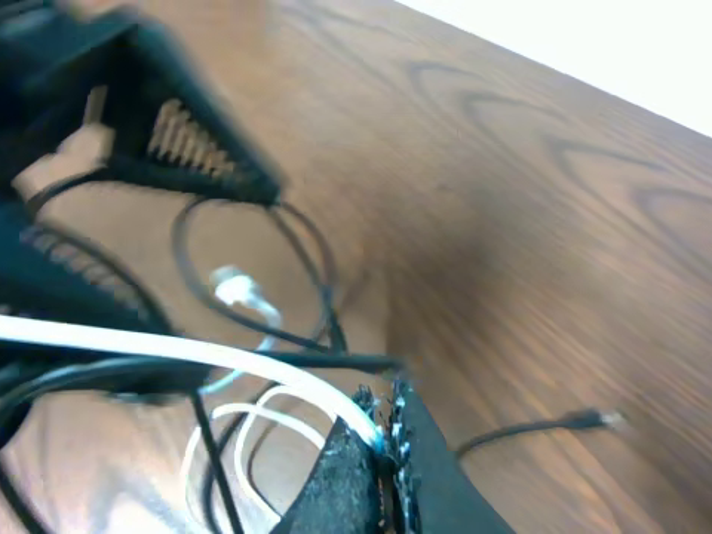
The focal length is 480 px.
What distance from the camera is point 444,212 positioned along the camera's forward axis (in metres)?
0.426

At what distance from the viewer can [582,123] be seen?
1.521 ft

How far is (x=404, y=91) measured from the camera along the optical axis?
530 mm

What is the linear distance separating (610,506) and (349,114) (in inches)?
16.55

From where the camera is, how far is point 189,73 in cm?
18.2

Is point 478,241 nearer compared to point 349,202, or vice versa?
point 478,241

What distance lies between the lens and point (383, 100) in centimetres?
52.6

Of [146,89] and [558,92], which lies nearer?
[146,89]

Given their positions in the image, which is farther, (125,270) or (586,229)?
(125,270)

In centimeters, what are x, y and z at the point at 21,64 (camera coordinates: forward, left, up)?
(13.5, 9.3, 5.6)

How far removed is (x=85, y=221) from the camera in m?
0.483

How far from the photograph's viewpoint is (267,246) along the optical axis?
433 mm

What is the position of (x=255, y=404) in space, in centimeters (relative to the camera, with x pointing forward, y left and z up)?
(35.1, 7.2, -9.9)

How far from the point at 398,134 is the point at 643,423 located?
1.097 feet

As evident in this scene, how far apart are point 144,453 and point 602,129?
1.586 ft

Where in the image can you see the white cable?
(123,344)

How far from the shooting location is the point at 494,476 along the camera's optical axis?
301 mm

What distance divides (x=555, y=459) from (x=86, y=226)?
0.460m
